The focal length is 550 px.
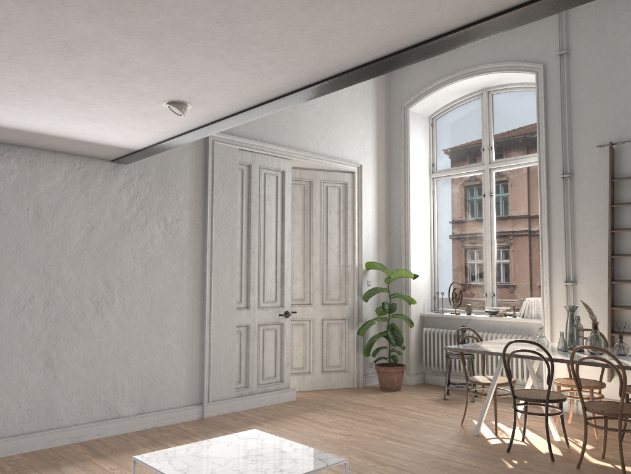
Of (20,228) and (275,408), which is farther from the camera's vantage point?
(275,408)

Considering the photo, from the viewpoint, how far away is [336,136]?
705cm

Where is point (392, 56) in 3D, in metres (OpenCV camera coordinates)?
(0.37, -0.89, 2.62)

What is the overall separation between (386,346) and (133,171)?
12.4ft

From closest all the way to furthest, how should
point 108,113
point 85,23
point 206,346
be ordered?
point 85,23
point 108,113
point 206,346

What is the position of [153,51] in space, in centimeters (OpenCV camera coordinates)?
(-77, -91, 261)

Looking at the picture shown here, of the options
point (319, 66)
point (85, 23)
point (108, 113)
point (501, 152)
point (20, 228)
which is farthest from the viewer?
point (501, 152)

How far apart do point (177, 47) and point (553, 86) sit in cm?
490

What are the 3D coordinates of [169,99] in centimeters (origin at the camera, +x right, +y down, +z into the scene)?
(-88, -86, 329)

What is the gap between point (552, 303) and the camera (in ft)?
19.6

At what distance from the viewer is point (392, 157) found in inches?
303

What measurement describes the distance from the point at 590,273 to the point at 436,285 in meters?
2.30

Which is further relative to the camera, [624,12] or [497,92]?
[497,92]

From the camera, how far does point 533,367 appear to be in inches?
208

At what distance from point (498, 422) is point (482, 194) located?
301cm

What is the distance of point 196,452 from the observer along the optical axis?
3.12 metres

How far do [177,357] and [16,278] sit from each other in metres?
1.65

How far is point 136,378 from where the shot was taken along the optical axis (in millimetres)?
5056

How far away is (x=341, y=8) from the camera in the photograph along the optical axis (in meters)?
2.19

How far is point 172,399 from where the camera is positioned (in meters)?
5.29

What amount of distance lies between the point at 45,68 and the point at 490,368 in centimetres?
567

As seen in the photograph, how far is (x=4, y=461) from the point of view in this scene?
414 cm
